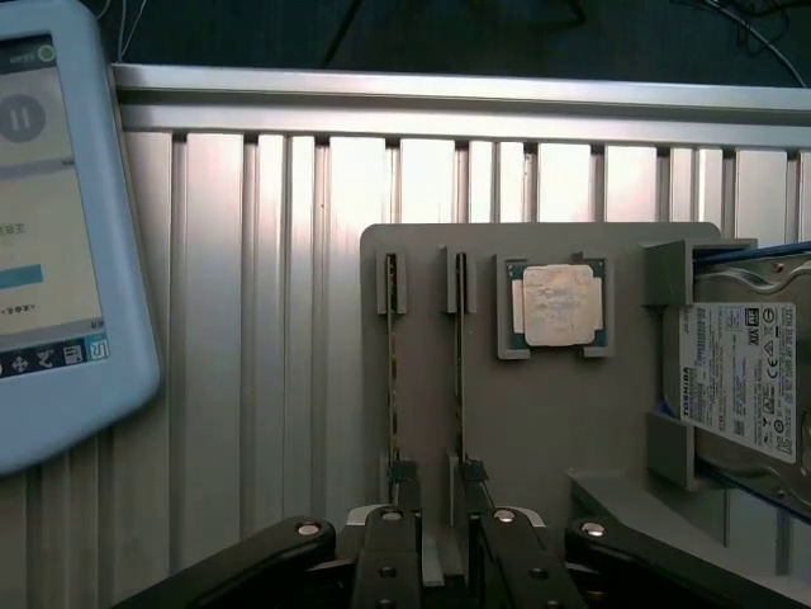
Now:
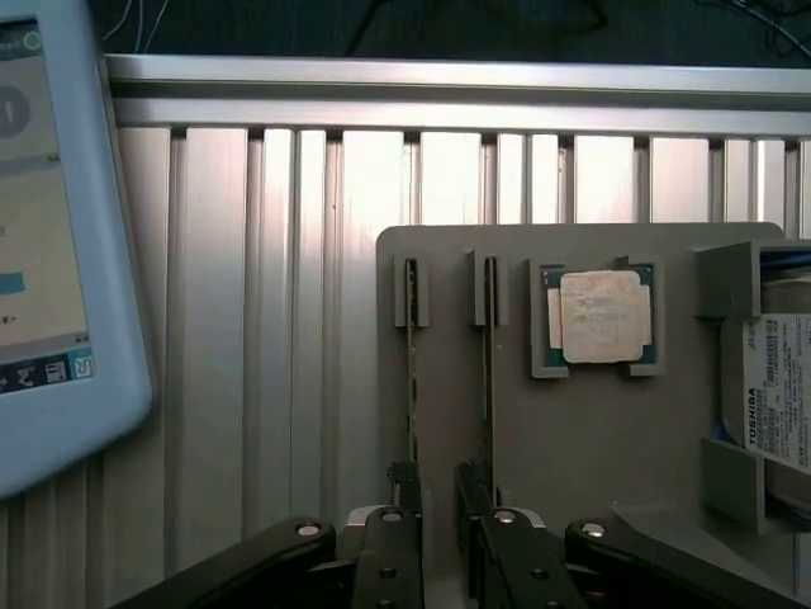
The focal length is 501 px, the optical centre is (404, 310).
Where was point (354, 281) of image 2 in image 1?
[340, 272]
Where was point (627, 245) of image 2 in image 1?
[582, 242]
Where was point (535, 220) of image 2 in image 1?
[503, 218]
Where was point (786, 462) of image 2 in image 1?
[710, 429]
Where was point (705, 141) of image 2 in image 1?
[653, 149]
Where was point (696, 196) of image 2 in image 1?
[644, 197]
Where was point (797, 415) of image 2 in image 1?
[718, 389]
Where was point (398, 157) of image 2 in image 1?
[380, 161]
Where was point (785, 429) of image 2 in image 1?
[709, 401]
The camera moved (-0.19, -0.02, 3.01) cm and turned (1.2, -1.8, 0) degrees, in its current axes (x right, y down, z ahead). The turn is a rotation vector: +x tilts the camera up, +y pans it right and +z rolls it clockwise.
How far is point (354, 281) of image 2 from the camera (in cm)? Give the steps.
In image 1: (340, 272)
Lens distortion: small
Without the rotation = (340, 272) rotated by (-1.2, 1.8, 0) degrees = (356, 283)
Parallax in x = 356 - 354 = 2 px, too small to triangulate
Depth by eye ≈ 25.4 cm
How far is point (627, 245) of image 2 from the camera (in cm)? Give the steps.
In image 1: (582, 242)
Lens distortion: small
Without the rotation = (582, 242) rotated by (-1.2, 1.8, 0) degrees = (599, 252)
Parallax in x = 599 - 627 = -28 px
Pixels from centre = 599 - 404 = 195 px
Depth = (focal length · move right - pixels from centre · move ahead) / parallax = (501 · (-0.19) - 195 · 3.01) / (-28) = (-95.19 - 586.95) / (-28) = -682.14 / (-28) = 24.4 cm
